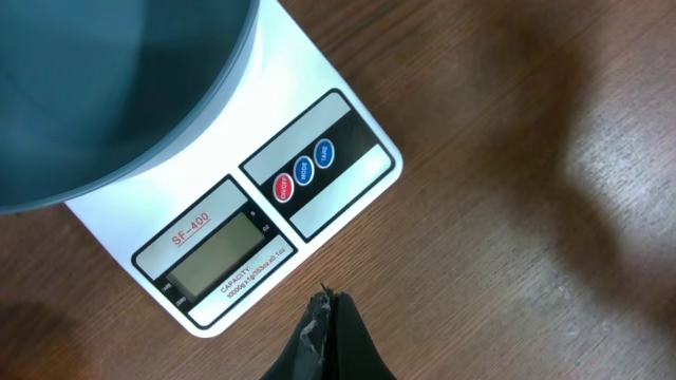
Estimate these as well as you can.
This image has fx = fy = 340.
i need the depth for pixel (618, 15)
Answer:
Roughly 0.22 m.
Depth estimate for pixel (231, 58), please.
Answer:
Estimated at 0.11 m.
What is the direct line distance between pixel (203, 354) and pixel (220, 217)?
Answer:
Somewhere around 0.08 m.
What is the direct line distance between pixel (266, 363) and pixel (261, 102)?
Answer:
My estimate is 0.15 m.
please estimate depth for pixel (266, 363)
Answer:
I'd say 0.20 m.
